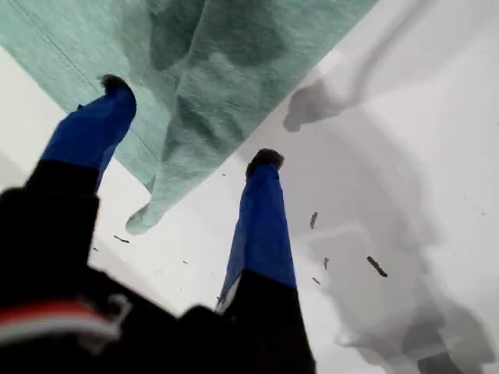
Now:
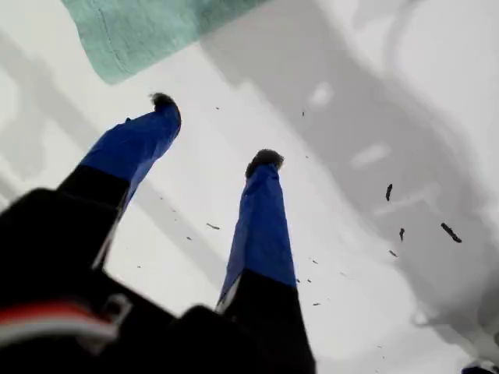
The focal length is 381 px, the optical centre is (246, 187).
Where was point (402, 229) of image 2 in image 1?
[326, 258]
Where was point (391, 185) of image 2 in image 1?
[315, 213]
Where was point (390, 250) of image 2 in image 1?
[313, 277]
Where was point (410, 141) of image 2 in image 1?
[339, 170]
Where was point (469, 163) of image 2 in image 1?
[402, 200]
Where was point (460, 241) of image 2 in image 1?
[386, 275]
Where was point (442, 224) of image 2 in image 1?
[368, 257]
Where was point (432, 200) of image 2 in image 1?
[360, 233]
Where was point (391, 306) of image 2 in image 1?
[315, 327]
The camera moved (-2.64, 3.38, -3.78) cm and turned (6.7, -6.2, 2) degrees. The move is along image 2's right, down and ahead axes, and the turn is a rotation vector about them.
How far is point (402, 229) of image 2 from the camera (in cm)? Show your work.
In image 1: (326, 258)
Lens distortion: small
Without the rotation = (326, 258) rotated by (-6.7, 6.2, -2) degrees = (377, 305)
Disparity in y = 305 − 229 = 76 px
Pixels from centre = 305 − 187 = 118 px
Depth = (focal length × move down − pixels from centre × move ahead) ÷ disparity = (381 × 3.38 − 118 × (-3.78)) ÷ 76 = (1287.78 − (-446.04)) ÷ 76 = 1733.82 ÷ 76 = 22.8 cm
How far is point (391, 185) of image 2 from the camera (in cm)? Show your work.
In image 1: (315, 213)
Lens distortion: small
Without the rotation = (315, 213) rotated by (-6.7, 6.2, -2) degrees = (362, 256)
Disparity in y = 256 − 185 = 71 px
Pixels from centre = 256 − 187 = 69 px
Depth = (focal length × move down − pixels from centre × move ahead) ÷ disparity = (381 × 3.38 − 69 × (-3.78)) ÷ 71 = (1287.78 − (-260.82)) ÷ 71 = 1548.6 ÷ 71 = 21.8 cm
